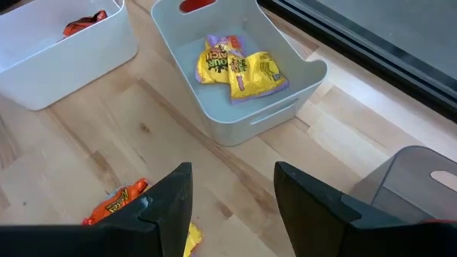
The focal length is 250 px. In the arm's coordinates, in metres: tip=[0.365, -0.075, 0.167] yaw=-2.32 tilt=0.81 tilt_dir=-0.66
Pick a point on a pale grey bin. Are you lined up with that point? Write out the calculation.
Pale grey bin: at (231, 17)
Spot straight below the gripper: (241, 221)
Offset right in the picture ≈ -0.003 m
Offset up in the picture ≈ 0.285 m
Picture right, in the arm's axes = (cos(yaw), sin(yaw)) = (cos(-2.32), sin(-2.32)) = (-0.681, -0.732)
Picture up, in the arm's axes = (-sin(yaw), cos(yaw)) = (0.732, -0.681)
Move = offset right * picture right + offset up * picture up = -0.003 * (-0.681, -0.732) + 0.285 * (0.732, -0.681) = (0.211, -0.192) m
Goal = tip + move = (0.365, -0.075) + (0.211, -0.192) = (0.576, -0.267) m
Distance to move = sqrt(0.211^2 + (-0.192)^2) = 0.285 m
Lined up (within 0.02 m)? 0.285 >= 0.02, so no
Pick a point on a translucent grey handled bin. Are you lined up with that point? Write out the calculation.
Translucent grey handled bin: at (401, 188)
Spot straight below the gripper: (241, 221)
Offset right in the picture ≈ 0.175 m
Offset up in the picture ≈ 0.032 m
Picture right, in the arm's axes = (cos(yaw), sin(yaw)) = (cos(-2.32), sin(-2.32)) = (-0.681, -0.732)
Picture up, in the arm's axes = (-sin(yaw), cos(yaw)) = (0.732, -0.681)
Move = offset right * picture right + offset up * picture up = 0.175 * (-0.681, -0.732) + 0.032 * (0.732, -0.681) = (-0.096, -0.150) m
Goal = tip + move = (0.365, -0.075) + (-0.096, -0.150) = (0.269, -0.225) m
Distance to move = sqrt((-0.096)^2 + (-0.150)^2) = 0.178 m
Lined up (within 0.02 m)? 0.178 >= 0.02, so no
